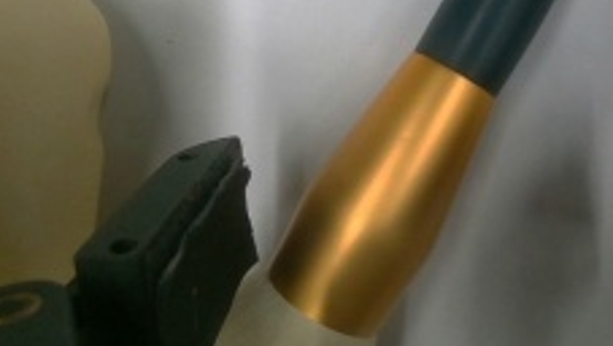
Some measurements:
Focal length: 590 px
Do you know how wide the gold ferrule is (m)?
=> 0.021 m
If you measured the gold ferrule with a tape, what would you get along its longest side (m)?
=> 0.046 m
